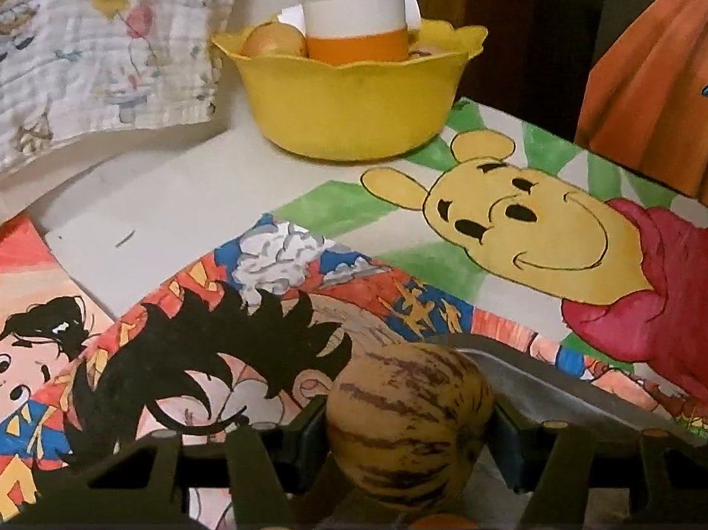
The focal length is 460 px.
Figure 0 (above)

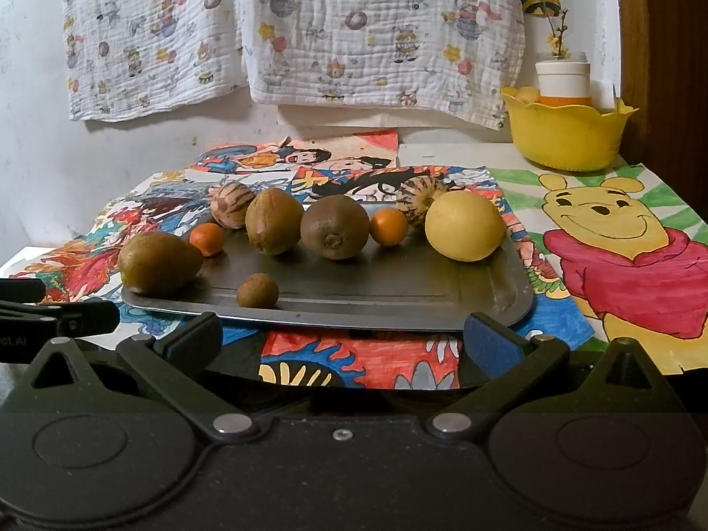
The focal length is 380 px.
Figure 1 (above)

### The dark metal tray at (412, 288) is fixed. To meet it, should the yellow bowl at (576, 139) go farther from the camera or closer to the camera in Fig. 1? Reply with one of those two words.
Closer

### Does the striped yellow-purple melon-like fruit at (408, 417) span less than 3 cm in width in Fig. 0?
No

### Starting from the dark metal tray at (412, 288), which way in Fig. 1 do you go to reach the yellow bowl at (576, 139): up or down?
Up

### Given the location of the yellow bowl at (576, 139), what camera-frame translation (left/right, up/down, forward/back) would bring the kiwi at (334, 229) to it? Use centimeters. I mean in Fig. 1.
Right: 30.4 cm / up: 11.3 cm / forward: 11.5 cm

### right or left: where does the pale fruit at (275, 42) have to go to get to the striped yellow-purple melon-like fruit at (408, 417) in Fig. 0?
Right

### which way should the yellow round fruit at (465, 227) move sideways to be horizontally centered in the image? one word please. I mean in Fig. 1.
Left

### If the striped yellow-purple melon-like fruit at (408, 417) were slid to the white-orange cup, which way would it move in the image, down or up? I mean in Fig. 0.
Up

